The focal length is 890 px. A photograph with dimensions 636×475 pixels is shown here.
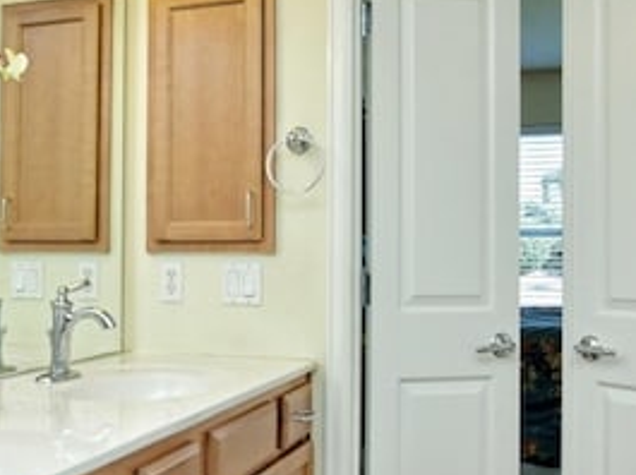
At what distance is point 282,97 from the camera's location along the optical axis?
245 centimetres

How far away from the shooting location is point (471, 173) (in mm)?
2536

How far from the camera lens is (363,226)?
246 cm

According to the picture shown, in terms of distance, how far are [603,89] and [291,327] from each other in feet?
3.45

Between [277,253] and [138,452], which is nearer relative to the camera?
[138,452]

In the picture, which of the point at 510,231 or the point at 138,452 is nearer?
the point at 138,452

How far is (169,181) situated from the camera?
99.3 inches

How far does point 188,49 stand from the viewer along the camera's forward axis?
252 cm

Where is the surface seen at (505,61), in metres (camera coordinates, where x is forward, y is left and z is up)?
(2.58, -0.52, 0.50)

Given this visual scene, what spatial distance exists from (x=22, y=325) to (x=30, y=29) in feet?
2.48

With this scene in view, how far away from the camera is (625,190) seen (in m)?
2.44

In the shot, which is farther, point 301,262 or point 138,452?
point 301,262

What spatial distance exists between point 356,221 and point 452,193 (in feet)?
0.98

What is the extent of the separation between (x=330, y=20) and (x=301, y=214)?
526 millimetres

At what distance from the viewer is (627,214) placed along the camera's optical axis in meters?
2.44

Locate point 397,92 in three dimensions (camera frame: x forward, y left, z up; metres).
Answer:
(2.48, -0.21, 0.40)

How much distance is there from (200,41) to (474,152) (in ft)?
2.71

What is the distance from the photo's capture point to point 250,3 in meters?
2.45

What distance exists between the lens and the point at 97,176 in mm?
2426

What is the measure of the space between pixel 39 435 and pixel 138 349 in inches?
45.4

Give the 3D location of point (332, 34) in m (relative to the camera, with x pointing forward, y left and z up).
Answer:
(2.40, -0.03, 0.54)
